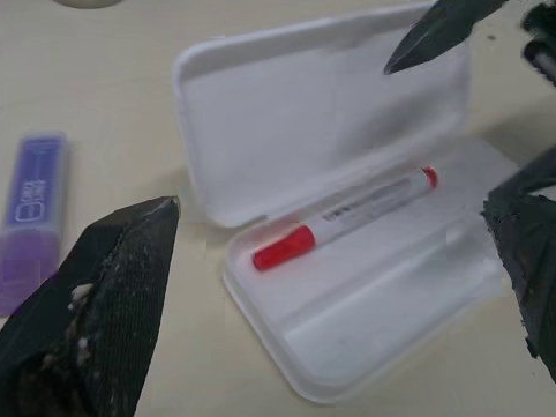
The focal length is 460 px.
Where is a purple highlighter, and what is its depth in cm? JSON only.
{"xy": [28, 243], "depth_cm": 21.3}
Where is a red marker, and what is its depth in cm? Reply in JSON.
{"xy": [359, 210], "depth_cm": 24.6}
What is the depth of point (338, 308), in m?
0.22
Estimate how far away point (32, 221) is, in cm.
22.2
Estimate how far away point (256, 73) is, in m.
0.21
